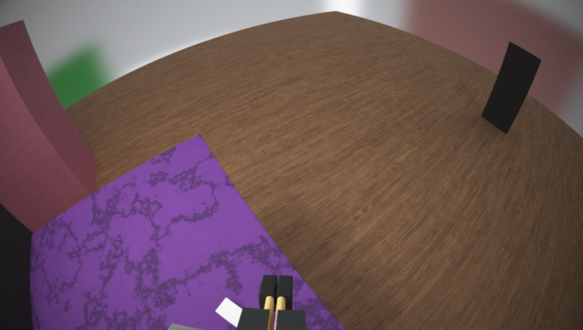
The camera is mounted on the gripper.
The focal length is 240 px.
what is distance of the block @ (229,311) to the camera
Roughly is fine.
Roughly 37cm from the viewpoint.
If I'm looking through this camera, how far away is the spot at (130,174)? Roughly is fine.
63cm from the camera.
I want to know how far the spot at (34,138) is from the camera. Roughly is fine.
The spot at (34,138) sits about 93cm away.
